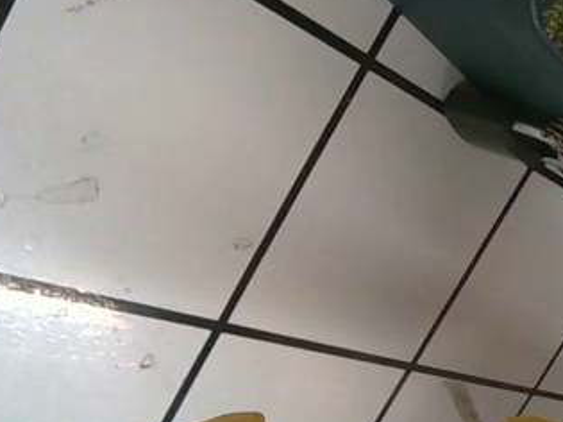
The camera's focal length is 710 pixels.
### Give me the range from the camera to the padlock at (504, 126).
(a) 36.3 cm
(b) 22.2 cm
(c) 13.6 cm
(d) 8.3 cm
b

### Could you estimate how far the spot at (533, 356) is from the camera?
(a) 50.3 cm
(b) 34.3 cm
b

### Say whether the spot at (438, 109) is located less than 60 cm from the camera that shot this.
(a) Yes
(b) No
a

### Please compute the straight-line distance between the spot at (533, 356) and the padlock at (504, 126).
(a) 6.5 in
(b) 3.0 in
a

